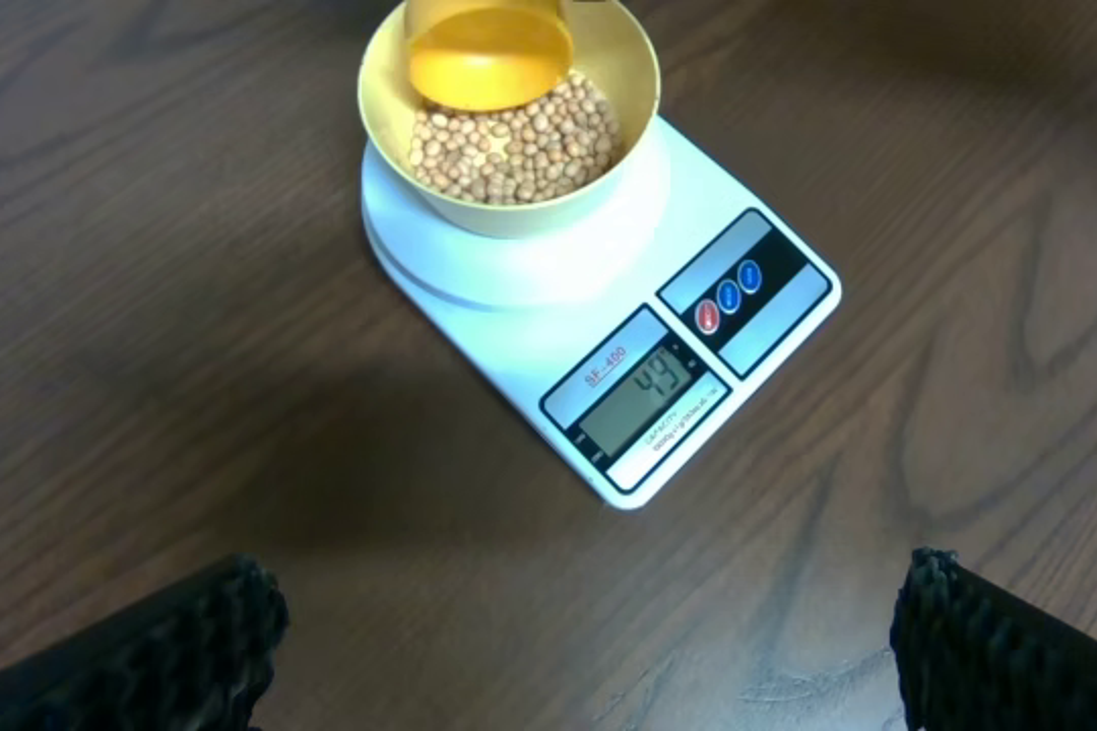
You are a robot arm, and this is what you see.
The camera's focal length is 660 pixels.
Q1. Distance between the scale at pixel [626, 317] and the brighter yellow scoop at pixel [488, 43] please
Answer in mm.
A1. 124

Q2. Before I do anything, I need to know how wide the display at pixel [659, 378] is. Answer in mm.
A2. 21

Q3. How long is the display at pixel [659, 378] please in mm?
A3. 52

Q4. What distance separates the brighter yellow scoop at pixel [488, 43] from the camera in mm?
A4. 258

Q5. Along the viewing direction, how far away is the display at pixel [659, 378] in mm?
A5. 289

